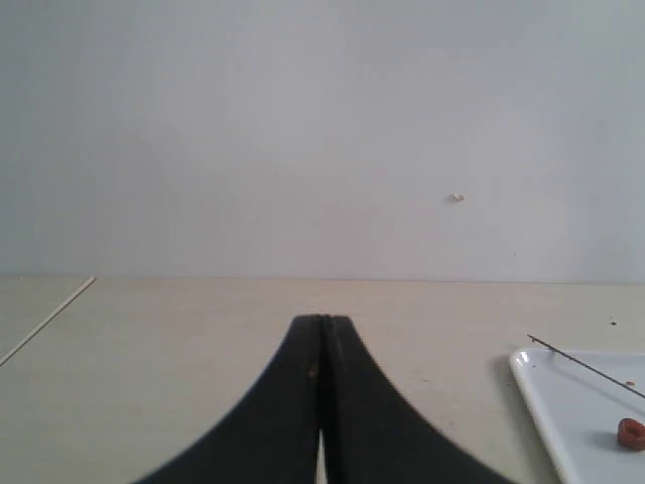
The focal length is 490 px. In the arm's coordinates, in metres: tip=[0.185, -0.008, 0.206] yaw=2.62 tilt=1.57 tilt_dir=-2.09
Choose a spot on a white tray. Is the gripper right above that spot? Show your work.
White tray: at (576, 407)
Where the gripper would land: below the image
Offset right in the image: about 0.227 m
Offset up in the image: about 0.265 m
Image right, in the arm's axes = (cos(yaw), sin(yaw)) = (cos(2.62), sin(2.62)) = (-0.867, 0.498)
Image up, in the arm's axes = (-sin(yaw), cos(yaw)) = (-0.498, -0.867)
Move = offset right * image right + offset up * image up = 0.227 * (-0.867, 0.498) + 0.265 * (-0.498, -0.867) = (-0.329, -0.117) m
New position = tip + move = (0.185, -0.008) + (-0.329, -0.117) = (-0.144, -0.125) m
Length of the move = sqrt((-0.329)^2 + (-0.117)^2) = 0.349 m
Lined up (within 0.02 m)? 0.349 >= 0.02, so no
